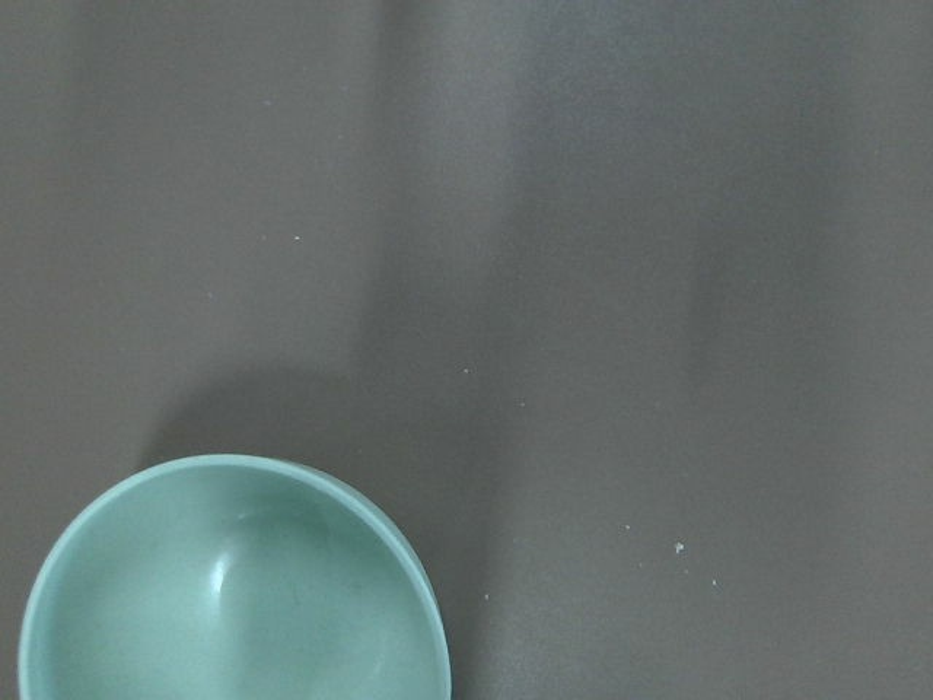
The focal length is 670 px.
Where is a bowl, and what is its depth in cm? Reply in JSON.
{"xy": [231, 576], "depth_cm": 25.7}
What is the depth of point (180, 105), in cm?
26.1
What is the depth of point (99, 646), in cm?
23.2
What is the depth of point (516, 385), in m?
0.251
